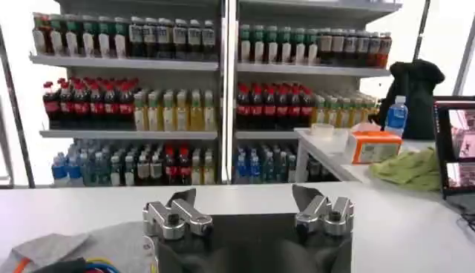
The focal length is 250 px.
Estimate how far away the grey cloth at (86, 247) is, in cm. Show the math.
Actual span ~ 18.5 cm
Edge pixels: (15, 247), (143, 247)
Span in the image = 143 - 15 = 128 px
Distance = focal length * actual span / span in the image = 250 * 18.5 / 128 = 36.1 cm
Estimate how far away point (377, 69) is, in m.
1.355
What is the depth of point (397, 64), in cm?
116.0
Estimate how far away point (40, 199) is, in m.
0.507
